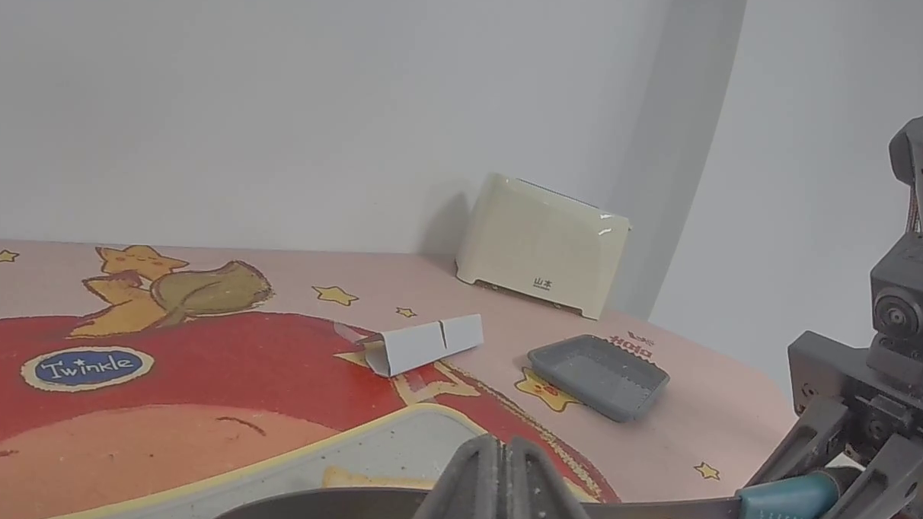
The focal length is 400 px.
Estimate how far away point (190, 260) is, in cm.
29.3
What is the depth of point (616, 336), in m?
0.55
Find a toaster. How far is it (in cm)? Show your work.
Pixel: (536, 243)
Endpoints: (469, 223), (615, 271)
Apparent size = √((615 − 469)² + (271 − 223)²) = 154 px
Real size ≈ 23.3 cm
Depth = focal length × real size / apparent size = 400 × 23.3 / 154 = 60.5 cm
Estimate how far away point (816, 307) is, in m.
1.11
